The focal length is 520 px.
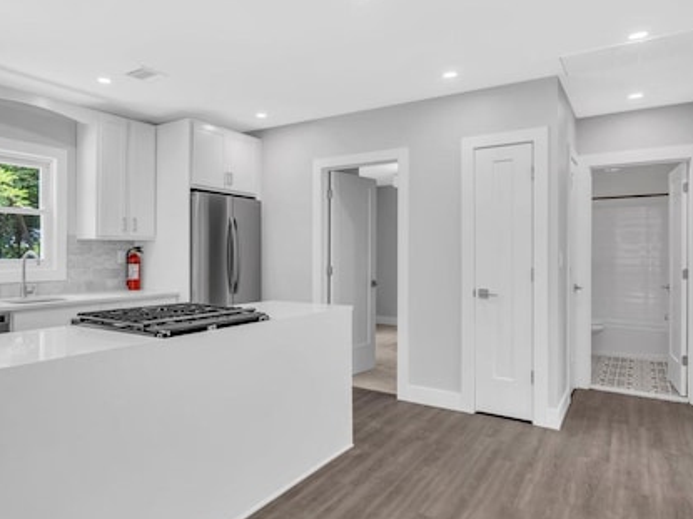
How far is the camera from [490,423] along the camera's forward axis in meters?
3.94

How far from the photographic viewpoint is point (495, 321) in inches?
160

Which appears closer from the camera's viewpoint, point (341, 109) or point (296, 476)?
point (296, 476)

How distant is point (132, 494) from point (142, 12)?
7.59ft

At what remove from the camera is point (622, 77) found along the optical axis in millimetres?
3891

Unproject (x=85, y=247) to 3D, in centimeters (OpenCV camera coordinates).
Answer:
(-229, -10, 429)

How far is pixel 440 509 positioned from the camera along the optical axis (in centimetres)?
262

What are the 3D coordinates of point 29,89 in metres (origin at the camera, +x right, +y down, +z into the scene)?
(-2.38, -1.28, 3.59)

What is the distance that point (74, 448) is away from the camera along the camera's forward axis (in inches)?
61.5

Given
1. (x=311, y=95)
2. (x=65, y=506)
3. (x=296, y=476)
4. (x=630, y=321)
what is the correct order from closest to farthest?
1. (x=65, y=506)
2. (x=296, y=476)
3. (x=311, y=95)
4. (x=630, y=321)

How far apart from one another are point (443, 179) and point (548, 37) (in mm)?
1337

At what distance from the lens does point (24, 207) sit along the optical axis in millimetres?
3872

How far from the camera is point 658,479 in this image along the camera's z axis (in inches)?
124

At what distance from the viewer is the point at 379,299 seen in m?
9.20

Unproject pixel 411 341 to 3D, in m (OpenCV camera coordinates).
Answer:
(0.51, 0.67, 4.39)

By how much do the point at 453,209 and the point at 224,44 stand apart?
2.15 metres

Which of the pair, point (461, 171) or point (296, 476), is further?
point (461, 171)

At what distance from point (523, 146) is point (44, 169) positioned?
3.78 m

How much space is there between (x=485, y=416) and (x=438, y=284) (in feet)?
3.42

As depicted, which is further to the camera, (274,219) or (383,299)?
(383,299)

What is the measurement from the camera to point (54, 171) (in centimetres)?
405

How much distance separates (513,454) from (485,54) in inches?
98.0

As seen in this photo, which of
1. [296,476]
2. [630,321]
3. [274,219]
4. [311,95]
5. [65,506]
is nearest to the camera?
[65,506]
